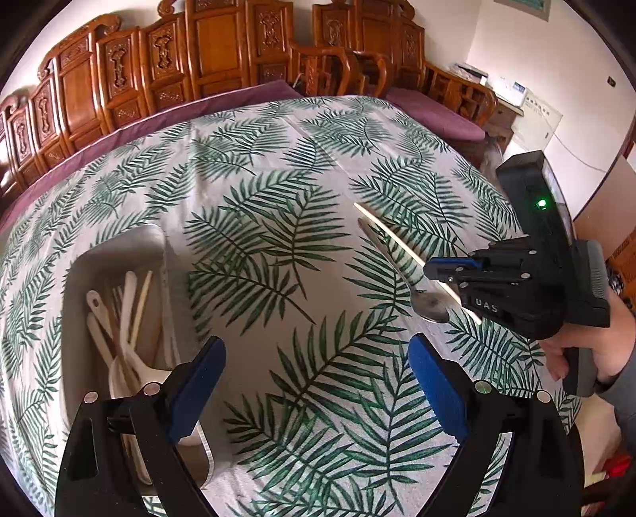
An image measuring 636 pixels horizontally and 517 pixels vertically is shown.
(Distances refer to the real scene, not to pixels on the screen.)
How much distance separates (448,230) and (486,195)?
164 millimetres

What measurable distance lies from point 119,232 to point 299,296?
25.0 cm

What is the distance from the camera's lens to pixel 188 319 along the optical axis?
0.174 metres

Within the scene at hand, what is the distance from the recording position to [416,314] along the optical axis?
0.689ft

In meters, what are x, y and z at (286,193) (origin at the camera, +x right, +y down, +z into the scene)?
(-0.038, -0.093, 0.283)

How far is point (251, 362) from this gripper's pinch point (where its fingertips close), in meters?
0.079

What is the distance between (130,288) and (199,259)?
0.260 ft

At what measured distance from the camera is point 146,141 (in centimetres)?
36.2

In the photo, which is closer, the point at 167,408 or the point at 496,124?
the point at 167,408

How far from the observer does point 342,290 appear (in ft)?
0.716

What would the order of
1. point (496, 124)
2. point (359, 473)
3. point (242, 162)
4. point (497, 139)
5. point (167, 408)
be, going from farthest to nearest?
1. point (497, 139)
2. point (496, 124)
3. point (242, 162)
4. point (359, 473)
5. point (167, 408)

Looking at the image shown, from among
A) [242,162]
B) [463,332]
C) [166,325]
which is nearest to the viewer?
[166,325]

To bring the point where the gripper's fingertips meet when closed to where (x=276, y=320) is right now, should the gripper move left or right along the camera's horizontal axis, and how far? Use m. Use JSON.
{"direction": "left", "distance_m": 0.034}

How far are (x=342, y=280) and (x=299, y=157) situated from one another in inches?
8.23

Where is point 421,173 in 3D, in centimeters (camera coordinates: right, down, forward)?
(16.4, -15.4, 33.9)

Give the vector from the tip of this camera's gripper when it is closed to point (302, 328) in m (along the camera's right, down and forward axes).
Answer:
(-0.012, 0.013, 0.066)

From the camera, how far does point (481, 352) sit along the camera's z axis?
191 mm

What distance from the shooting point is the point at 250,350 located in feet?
0.597

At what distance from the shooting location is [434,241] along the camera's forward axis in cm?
26.2

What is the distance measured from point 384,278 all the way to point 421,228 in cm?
9.3

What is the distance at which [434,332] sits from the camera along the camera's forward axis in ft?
0.662

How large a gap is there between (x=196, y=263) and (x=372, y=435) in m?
0.219

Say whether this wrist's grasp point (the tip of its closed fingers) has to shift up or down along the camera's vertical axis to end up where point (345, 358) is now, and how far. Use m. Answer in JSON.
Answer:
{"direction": "down", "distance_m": 0.035}

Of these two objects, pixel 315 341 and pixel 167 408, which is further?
pixel 315 341

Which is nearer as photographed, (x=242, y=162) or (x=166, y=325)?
(x=166, y=325)

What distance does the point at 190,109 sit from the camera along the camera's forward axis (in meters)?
0.707

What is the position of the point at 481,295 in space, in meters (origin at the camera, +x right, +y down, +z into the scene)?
(0.114, 0.017, 0.141)
